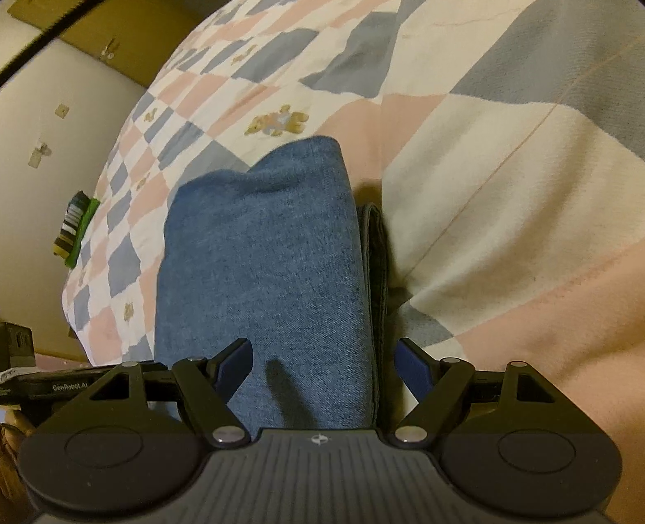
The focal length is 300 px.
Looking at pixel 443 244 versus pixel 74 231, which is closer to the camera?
pixel 443 244

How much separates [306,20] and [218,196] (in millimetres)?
422

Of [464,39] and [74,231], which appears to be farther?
[74,231]

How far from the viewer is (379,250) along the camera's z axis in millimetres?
179

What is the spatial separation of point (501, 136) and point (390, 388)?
5.58 inches

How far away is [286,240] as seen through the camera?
0.17m

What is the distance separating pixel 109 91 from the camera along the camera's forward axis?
159.6cm

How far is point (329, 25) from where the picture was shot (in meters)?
0.36

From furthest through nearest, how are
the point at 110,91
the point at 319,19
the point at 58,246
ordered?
1. the point at 110,91
2. the point at 58,246
3. the point at 319,19

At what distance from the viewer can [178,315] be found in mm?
240

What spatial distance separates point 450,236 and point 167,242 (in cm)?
25.8

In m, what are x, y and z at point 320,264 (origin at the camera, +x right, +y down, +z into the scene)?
(-0.001, 0.001, 0.159)

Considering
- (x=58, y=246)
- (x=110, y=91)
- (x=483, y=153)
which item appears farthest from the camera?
(x=110, y=91)

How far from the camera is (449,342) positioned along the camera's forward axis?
0.475 ft

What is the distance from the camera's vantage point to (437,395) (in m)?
0.07

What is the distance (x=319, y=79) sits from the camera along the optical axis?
0.31m

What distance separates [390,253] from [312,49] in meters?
0.34

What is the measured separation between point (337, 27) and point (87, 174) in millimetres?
2117

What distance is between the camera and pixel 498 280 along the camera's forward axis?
0.12 metres

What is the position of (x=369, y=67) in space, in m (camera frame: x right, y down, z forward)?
(0.046, -0.191, 0.257)

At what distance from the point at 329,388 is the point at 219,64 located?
0.73m

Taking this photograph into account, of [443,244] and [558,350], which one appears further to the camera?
[443,244]

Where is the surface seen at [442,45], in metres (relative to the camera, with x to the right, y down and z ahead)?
(0.076, -0.138, 0.149)
